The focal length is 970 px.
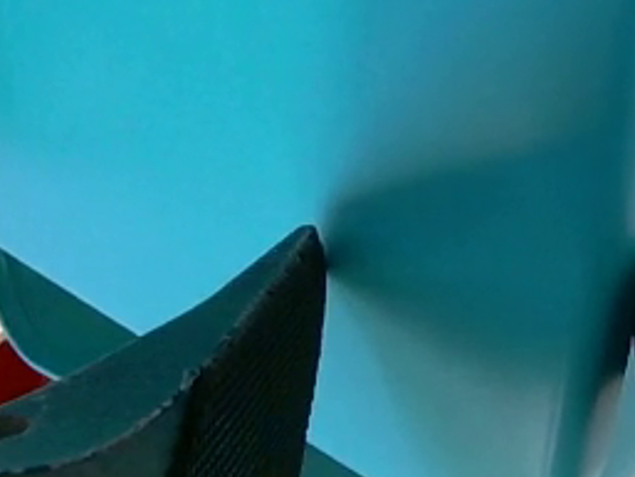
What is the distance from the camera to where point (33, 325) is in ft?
0.92

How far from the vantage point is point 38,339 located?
11.00 inches

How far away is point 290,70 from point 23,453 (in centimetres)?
8.4

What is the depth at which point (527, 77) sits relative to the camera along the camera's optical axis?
0.11m

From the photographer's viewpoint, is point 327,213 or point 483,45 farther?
point 327,213

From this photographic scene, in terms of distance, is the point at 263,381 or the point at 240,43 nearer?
the point at 263,381

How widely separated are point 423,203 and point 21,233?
122 mm

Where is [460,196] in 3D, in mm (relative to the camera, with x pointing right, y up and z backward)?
(19, 6, -128)

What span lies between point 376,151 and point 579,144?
3.2 cm

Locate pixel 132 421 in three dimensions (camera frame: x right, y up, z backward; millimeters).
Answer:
(-14, -14, -82)

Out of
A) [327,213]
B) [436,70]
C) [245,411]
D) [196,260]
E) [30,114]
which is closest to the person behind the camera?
[245,411]

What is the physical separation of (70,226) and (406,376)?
0.09 metres

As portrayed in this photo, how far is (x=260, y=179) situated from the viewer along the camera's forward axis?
158 mm

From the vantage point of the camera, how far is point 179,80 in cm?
16.6

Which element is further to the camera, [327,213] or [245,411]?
[327,213]

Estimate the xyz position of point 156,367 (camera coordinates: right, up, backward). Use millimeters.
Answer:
(-15, -12, -97)

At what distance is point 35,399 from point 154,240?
9.8cm

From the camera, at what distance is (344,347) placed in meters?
0.15

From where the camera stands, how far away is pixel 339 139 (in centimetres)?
14.1

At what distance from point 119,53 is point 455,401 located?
86 mm

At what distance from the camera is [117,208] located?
0.19 m

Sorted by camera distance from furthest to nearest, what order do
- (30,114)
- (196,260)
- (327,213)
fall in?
(30,114) > (196,260) > (327,213)

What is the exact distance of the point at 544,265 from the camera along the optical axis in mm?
123
